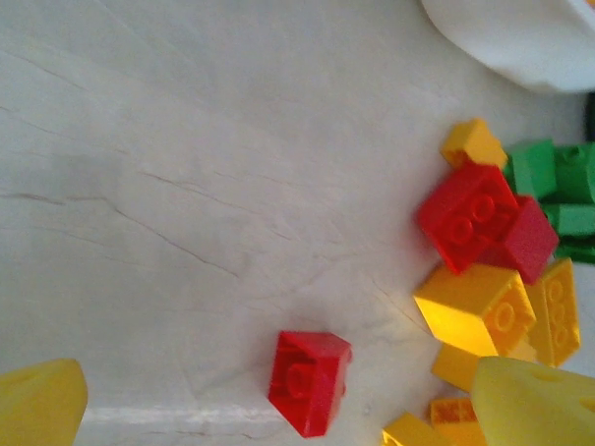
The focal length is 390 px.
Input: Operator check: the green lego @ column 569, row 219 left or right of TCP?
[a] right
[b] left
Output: a
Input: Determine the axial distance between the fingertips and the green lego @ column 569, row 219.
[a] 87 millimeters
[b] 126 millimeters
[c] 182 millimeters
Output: b
